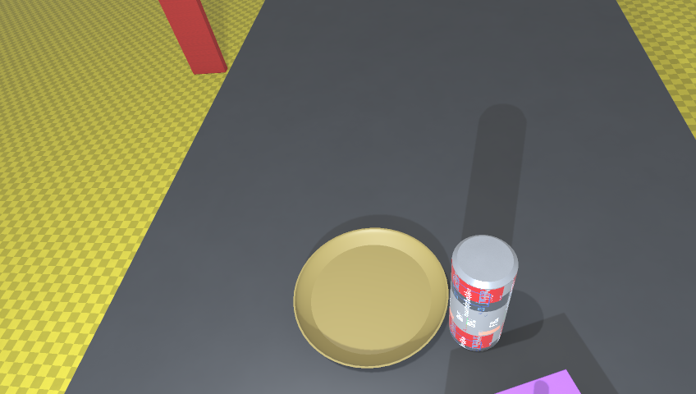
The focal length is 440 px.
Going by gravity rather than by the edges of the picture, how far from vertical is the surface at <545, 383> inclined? 90°
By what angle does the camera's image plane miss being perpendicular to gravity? 42°
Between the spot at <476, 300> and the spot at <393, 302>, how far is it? 14.1 centimetres
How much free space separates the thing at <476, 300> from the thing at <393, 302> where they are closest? 0.4 centimetres
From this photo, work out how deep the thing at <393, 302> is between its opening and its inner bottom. 1.1 centimetres
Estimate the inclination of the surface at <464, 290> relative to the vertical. 0°
